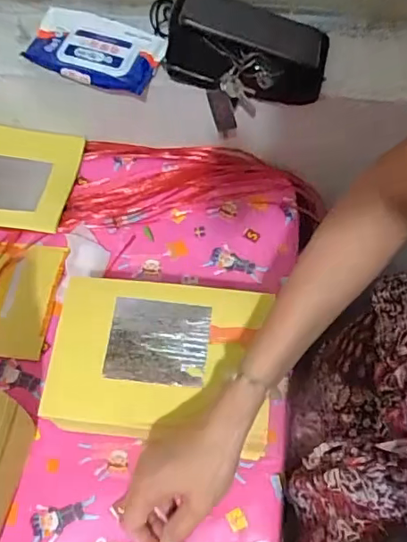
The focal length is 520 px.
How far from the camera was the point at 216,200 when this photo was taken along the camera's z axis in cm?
73.6

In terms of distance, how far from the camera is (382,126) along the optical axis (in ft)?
2.237

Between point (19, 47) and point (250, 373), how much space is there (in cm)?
56.8

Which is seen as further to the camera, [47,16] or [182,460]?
[47,16]

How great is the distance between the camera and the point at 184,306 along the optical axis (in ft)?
1.840

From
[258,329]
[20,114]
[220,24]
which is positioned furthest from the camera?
[20,114]

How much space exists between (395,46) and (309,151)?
6.28 inches

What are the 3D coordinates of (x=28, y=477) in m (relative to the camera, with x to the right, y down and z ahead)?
(-0.204, 0.241, 0.594)

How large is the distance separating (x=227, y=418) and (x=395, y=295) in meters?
0.172

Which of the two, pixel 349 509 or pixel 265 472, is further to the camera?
pixel 265 472

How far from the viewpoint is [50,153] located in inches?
30.95

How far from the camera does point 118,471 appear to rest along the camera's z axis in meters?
0.593

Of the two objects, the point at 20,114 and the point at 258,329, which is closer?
the point at 258,329

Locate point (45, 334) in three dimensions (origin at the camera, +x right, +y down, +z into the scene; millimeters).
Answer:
(-204, 83, 663)

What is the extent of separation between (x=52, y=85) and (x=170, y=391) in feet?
1.418

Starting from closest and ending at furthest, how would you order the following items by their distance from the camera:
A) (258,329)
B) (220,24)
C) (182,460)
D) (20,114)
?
(182,460)
(258,329)
(220,24)
(20,114)

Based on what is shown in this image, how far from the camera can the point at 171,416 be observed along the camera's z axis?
1.677 ft

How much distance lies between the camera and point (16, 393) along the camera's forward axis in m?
0.635

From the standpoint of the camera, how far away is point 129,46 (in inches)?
26.20

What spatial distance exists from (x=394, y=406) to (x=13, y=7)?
27.34 inches

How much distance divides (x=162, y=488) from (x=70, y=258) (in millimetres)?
381

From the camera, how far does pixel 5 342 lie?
2.202 ft

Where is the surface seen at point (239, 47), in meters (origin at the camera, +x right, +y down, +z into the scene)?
(0.041, -0.258, 0.616)
